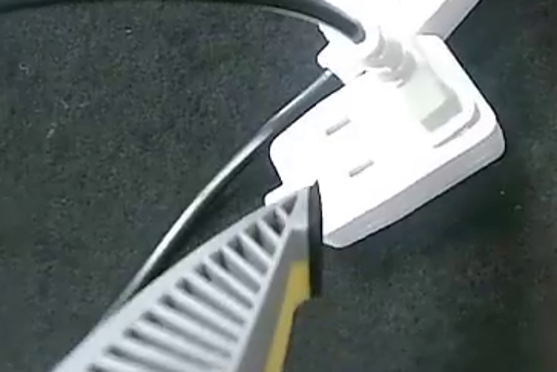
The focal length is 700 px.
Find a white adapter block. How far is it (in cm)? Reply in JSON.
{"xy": [381, 154], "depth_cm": 14.9}
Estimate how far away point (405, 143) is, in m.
0.148
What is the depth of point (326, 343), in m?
0.161
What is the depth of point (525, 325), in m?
0.152
